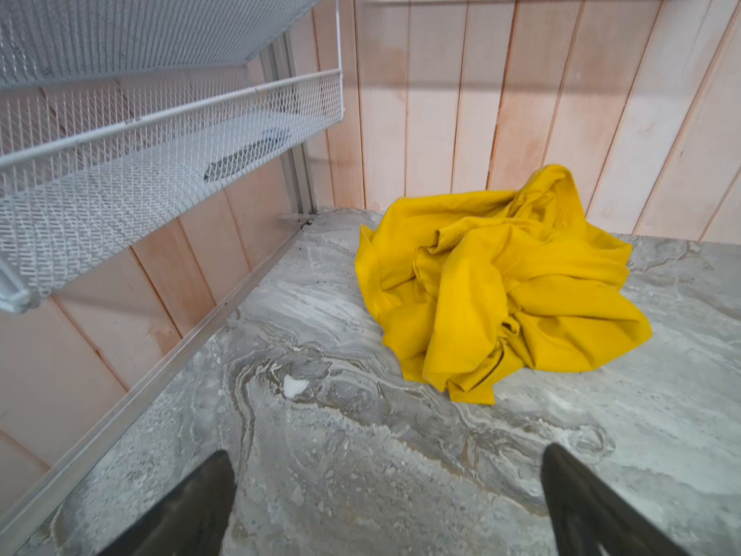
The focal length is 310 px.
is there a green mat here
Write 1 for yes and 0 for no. 0
